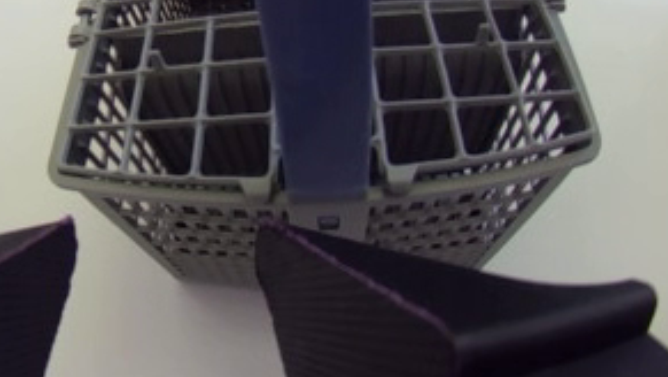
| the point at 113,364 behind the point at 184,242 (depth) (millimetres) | 43 |
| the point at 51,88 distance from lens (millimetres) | 279 |
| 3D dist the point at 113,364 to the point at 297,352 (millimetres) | 163 |
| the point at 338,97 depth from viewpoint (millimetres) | 95 |
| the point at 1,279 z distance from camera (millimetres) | 62 |
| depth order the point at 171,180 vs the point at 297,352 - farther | point at 171,180 |
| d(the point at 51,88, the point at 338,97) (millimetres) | 255 |
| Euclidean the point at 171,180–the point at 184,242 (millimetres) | 52 |
